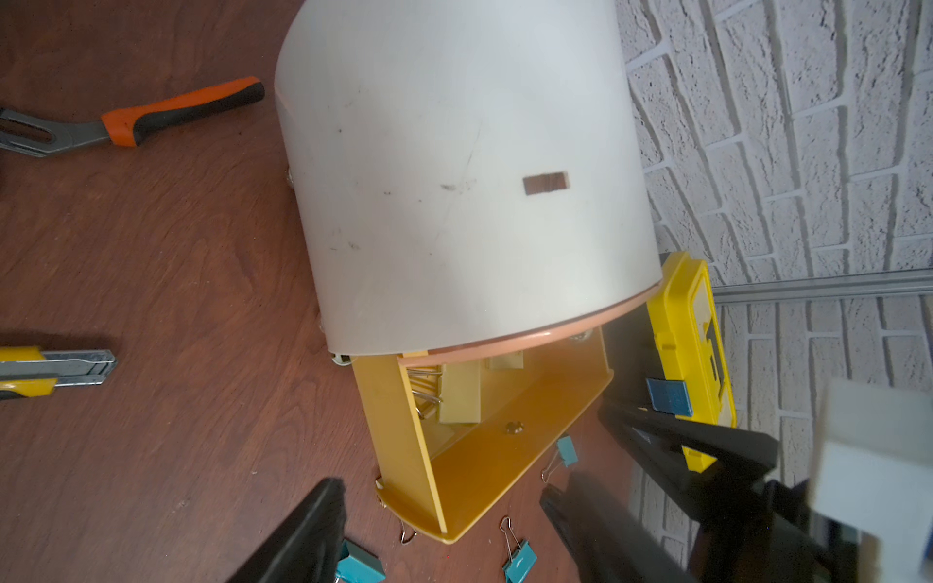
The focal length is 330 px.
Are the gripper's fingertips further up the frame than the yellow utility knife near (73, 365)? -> No.
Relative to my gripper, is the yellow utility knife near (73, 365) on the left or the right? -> Left for the yellow utility knife near (73, 365).
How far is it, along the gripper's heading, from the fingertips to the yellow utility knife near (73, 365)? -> Around 99 mm to go.
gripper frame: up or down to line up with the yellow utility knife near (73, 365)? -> Move the gripper down.
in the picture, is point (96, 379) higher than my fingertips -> Yes.
